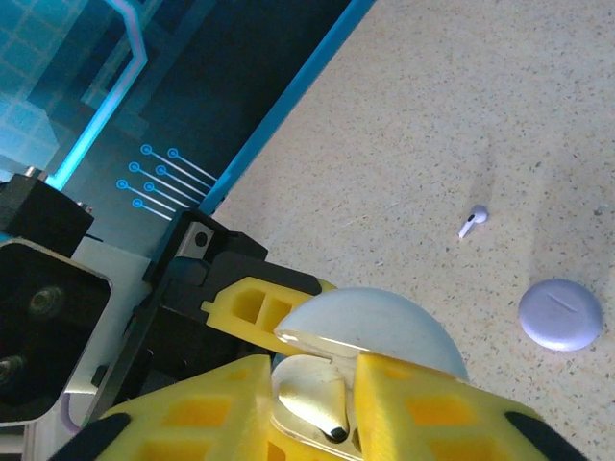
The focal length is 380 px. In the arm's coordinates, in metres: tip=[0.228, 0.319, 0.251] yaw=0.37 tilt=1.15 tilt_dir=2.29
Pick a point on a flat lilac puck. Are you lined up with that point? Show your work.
Flat lilac puck: at (560, 314)
Where the gripper would land if lowered straight down: (316, 374)
Offset right in the image ≈ 0.043 m
Offset up in the image ≈ 0.068 m
Image right, in the arm's axes = (cos(yaw), sin(yaw)) = (cos(0.37), sin(0.37)) = (0.932, 0.362)
Image up, in the arm's axes = (-sin(yaw), cos(yaw)) = (-0.362, 0.932)
Move = offset right · image right + offset up · image up = 0.043 · (0.932, 0.362) + 0.068 · (-0.362, 0.932) = (0.015, 0.079) m
New position = tip + move = (0.228, 0.319) + (0.015, 0.079) = (0.243, 0.398) m
Distance to move = √(0.015² + 0.079²) = 0.080 m
Lined up (within 0.02 m)? 0.080 ≥ 0.02, so no
